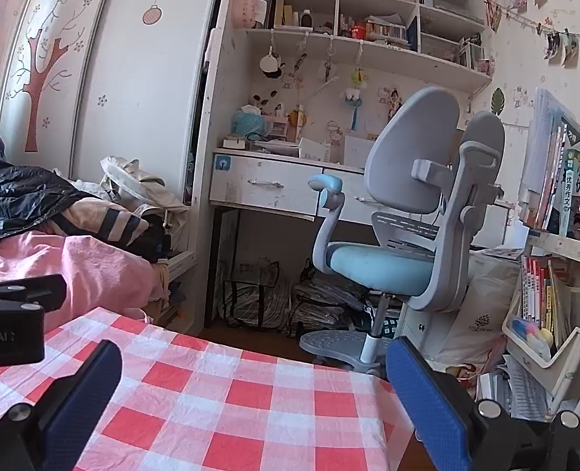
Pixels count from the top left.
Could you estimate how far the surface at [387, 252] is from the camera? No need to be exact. 76 centimeters
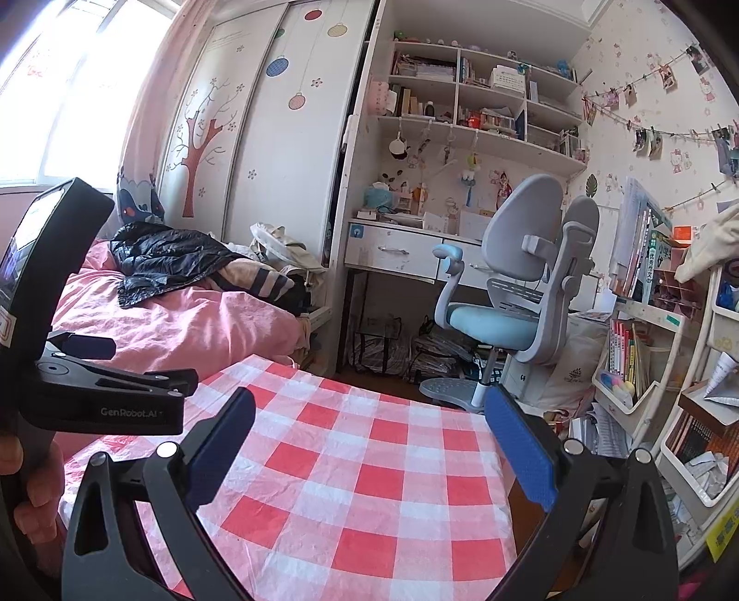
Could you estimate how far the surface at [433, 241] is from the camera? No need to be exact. 116 centimeters
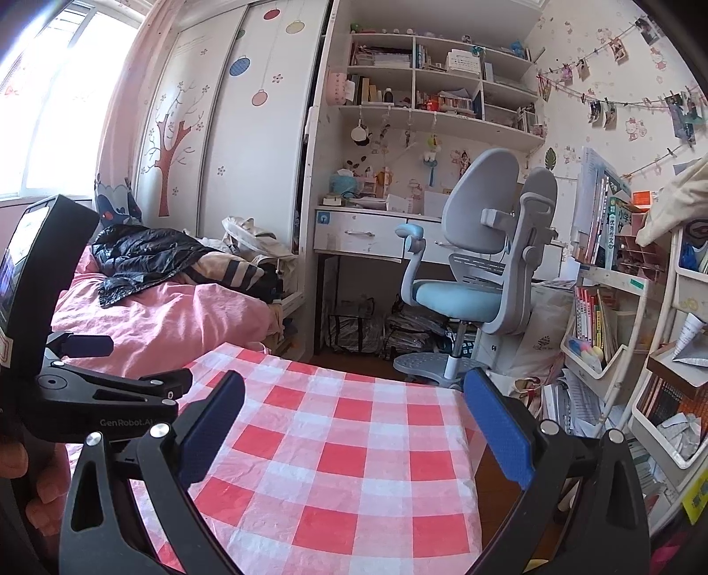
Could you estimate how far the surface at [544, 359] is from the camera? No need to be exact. 77 centimeters
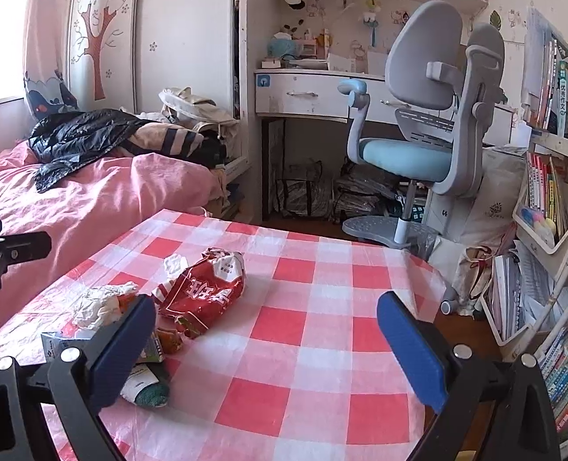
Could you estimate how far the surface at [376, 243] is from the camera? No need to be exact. 102 centimeters
